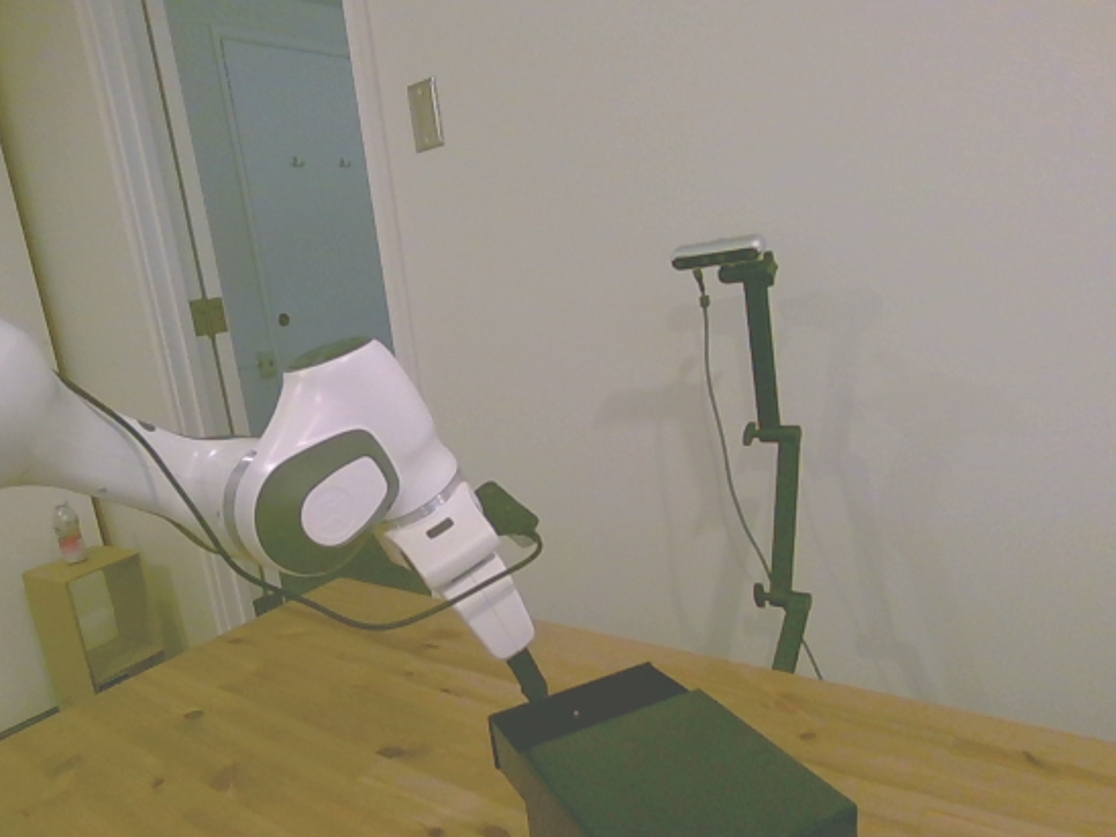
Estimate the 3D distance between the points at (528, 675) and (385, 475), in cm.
22.7
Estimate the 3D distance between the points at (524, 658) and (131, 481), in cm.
33.4
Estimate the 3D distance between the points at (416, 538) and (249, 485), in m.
0.133
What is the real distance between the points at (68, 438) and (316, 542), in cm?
17.5
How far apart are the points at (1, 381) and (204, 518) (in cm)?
19.9
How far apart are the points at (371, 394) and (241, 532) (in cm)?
13.1
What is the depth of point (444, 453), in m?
0.620
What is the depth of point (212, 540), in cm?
59.7
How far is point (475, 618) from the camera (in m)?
0.583
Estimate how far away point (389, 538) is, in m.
0.612
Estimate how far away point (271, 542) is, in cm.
52.4
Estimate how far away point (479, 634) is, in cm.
58.7
